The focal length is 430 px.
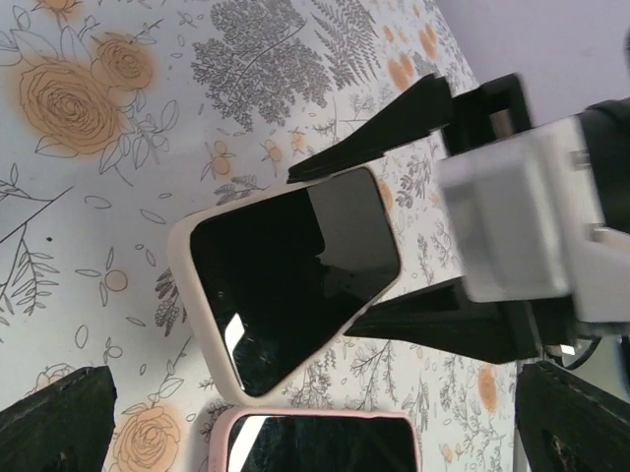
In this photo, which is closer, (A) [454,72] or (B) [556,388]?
(B) [556,388]

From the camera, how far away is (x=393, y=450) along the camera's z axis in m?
0.254

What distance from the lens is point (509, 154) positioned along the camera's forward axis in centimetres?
10.4

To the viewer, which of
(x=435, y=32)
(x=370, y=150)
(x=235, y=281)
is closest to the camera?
(x=235, y=281)

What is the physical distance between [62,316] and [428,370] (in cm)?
26.8

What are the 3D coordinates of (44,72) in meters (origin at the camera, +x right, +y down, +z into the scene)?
(-0.113, -0.069, 0.174)

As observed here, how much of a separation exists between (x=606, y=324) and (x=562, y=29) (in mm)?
723

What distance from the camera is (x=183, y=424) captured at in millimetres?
176

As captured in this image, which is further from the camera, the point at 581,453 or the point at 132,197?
the point at 132,197

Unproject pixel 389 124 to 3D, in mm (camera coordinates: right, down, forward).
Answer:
(30, -45, 174)

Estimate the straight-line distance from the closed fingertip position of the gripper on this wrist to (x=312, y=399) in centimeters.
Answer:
15.0

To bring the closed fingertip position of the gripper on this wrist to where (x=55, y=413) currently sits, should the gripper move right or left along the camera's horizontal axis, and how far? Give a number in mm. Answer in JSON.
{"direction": "left", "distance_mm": 45}

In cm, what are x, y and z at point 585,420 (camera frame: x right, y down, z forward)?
(4.5, 3.1, 7.2)

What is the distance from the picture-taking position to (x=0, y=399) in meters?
0.133

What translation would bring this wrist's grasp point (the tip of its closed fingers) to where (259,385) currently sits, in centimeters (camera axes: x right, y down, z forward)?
(-2.0, 2.0, 5.9)

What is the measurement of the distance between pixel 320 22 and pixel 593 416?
14.52 inches

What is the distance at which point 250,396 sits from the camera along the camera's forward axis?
151mm

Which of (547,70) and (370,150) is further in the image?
(547,70)

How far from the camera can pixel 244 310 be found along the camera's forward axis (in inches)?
6.19

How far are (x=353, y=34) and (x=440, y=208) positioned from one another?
0.631 feet

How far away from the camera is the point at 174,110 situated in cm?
22.0

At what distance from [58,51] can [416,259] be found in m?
0.295

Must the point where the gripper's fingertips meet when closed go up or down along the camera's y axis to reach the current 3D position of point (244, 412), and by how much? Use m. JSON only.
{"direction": "down", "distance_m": 0.043}

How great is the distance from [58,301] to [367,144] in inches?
5.30

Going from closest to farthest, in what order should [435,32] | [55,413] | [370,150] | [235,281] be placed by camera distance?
[55,413], [235,281], [370,150], [435,32]

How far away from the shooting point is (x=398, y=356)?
0.308m

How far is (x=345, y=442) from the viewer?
226 millimetres
